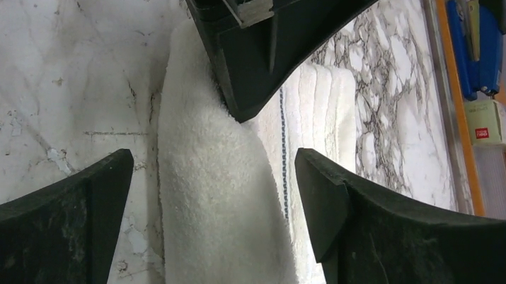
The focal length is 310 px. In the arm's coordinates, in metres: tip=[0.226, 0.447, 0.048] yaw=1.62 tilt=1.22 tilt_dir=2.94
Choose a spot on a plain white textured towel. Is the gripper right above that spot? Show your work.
Plain white textured towel: at (233, 220)
Where the gripper would land: (214, 154)
Offset right in the image ≈ 0.006 m
Offset up in the image ≈ -0.030 m
Image right, in the arm's axes = (cos(yaw), sin(yaw)) = (cos(1.62), sin(1.62)) = (-0.049, 0.999)
Image up, in the arm's axes = (-sin(yaw), cos(yaw)) = (-0.999, -0.049)
Move = offset right × image right + offset up × image up = 0.006 × (-0.049, 0.999) + (-0.030) × (-0.999, -0.049) = (0.030, 0.007) m
Target = tip + move = (0.226, 0.447) + (0.030, 0.007) = (0.256, 0.454) m
Distance to move = √(0.030² + 0.007²) = 0.031 m
Lined up (within 0.02 m)? 0.031 ≥ 0.02, so no
